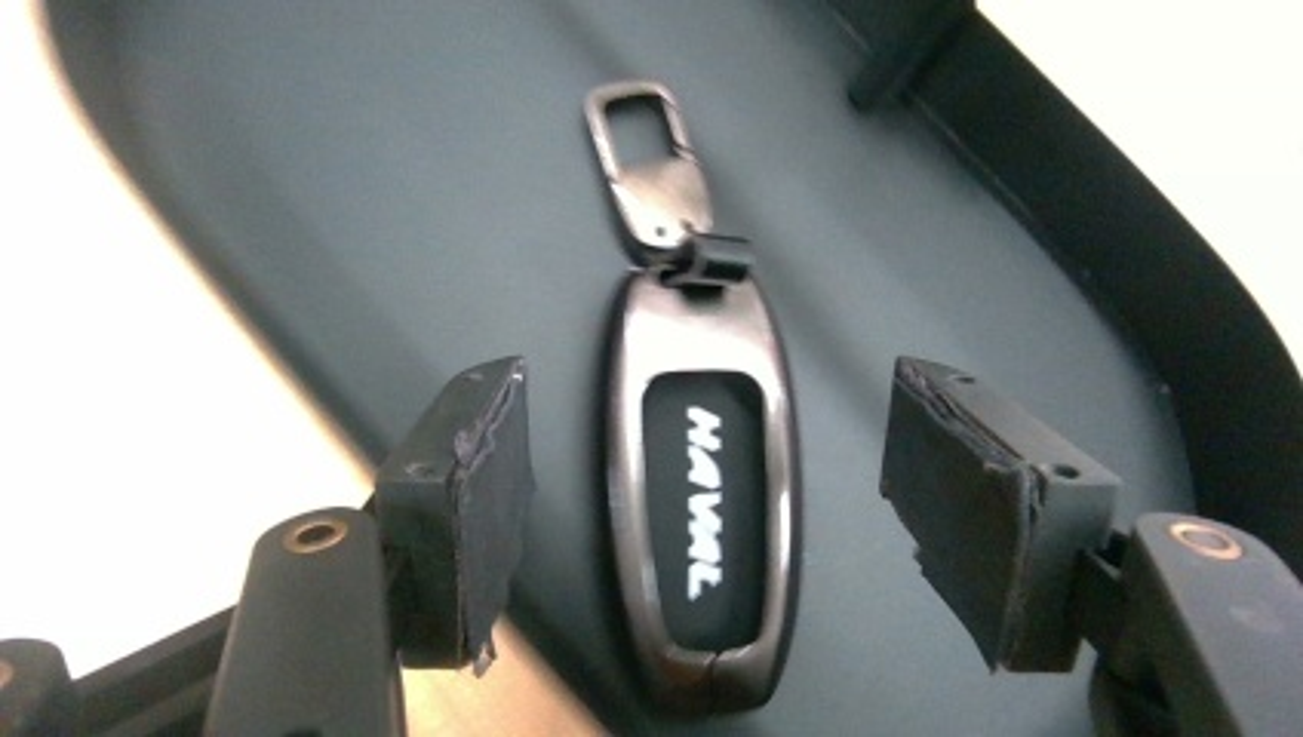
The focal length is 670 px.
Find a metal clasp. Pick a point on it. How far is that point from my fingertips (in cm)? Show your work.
Where the fingertips would meet: pixel (702, 419), depth ≈ 11.2 cm
Metal clasp: pixel (659, 188), depth ≈ 15.8 cm
Forward = object depth - fingertip depth = 15.8 - 11.2 = 4.6 cm
Right of the fingertips ≈ -0.7 cm
Down from the fingertips ≈ -5.1 cm
Straight-line distance = √(forward² + right² + down²) = √(4.6² + (-0.7)² + (-5.1)²) = 6.9 cm
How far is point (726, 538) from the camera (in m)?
0.12
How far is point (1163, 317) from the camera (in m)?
0.16
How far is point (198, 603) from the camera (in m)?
0.13
